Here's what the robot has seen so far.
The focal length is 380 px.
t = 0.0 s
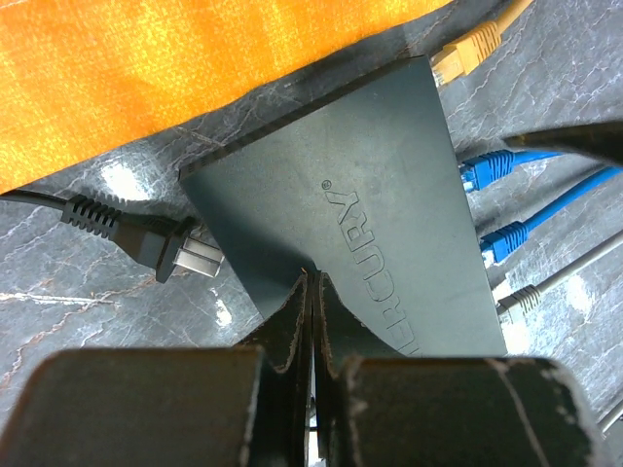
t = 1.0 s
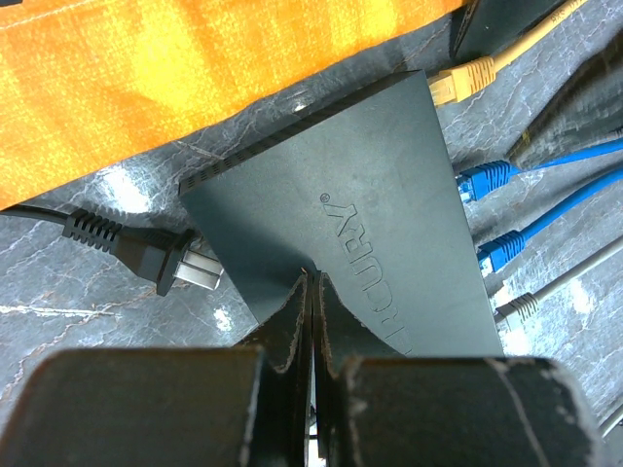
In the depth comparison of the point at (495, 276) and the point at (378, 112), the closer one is the point at (378, 112).
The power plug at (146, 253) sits 13 cm from the camera.
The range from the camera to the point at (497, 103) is 18 cm.
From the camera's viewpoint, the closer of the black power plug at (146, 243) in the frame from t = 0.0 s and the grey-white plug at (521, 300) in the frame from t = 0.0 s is the black power plug.
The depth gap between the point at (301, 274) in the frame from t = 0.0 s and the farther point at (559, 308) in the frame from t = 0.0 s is 10 cm.
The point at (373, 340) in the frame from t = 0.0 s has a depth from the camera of 9 cm.
